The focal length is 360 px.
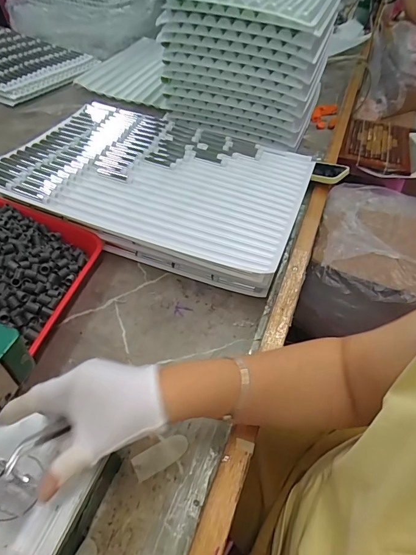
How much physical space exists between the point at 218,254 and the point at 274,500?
0.31m

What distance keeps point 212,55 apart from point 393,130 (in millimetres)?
1013

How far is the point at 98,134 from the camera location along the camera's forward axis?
0.66 metres

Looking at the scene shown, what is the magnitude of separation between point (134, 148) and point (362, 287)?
0.61 m

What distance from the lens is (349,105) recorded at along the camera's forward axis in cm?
105.0

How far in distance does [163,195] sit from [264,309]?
9.51 inches

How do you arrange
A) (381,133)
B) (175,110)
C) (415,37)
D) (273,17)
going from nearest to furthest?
(273,17) < (175,110) < (381,133) < (415,37)

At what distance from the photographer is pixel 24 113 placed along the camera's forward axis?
0.87 metres

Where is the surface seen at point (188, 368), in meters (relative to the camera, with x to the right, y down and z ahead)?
(-0.018, 0.085, 0.336)

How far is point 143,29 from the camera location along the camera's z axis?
3.647ft

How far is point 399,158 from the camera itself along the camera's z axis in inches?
47.80

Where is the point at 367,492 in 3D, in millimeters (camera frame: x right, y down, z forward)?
(107, 144, 239)

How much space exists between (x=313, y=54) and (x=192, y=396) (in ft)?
2.09

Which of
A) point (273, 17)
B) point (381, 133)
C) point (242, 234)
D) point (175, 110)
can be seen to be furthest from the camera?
point (381, 133)

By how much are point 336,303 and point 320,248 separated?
0.16m

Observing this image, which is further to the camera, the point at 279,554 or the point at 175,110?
the point at 175,110

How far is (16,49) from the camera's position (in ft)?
3.40

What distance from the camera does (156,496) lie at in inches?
14.40

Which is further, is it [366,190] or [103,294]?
[366,190]

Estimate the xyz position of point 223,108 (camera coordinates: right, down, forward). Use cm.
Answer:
(3.5, -37.0, 76.4)

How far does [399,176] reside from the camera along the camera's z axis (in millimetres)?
1218

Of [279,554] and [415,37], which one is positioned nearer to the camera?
[279,554]

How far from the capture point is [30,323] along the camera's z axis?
17.92 inches
